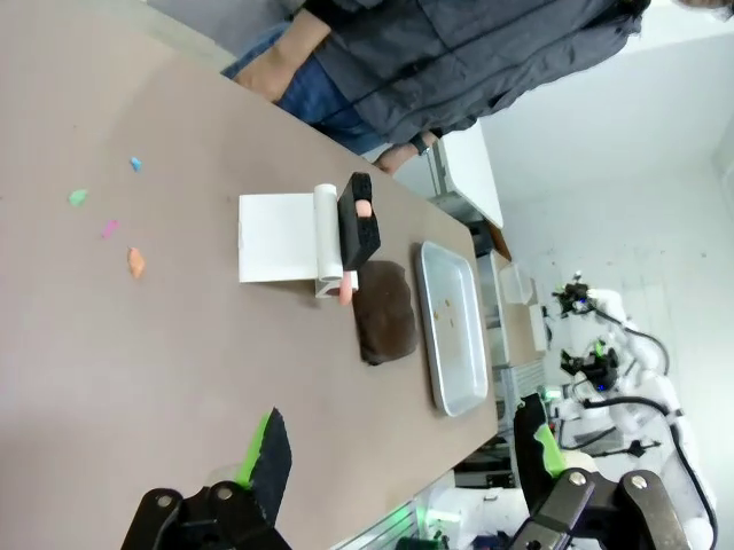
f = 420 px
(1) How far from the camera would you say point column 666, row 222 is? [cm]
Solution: Approx. 303.2 cm
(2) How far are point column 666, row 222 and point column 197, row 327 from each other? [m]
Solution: Approx. 3.933 m
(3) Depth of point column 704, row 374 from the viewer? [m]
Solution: Approx. 2.685 m
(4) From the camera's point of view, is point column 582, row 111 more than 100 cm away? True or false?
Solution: True
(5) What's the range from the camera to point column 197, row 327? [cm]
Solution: Approx. 37.7 cm
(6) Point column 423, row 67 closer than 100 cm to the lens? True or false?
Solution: True
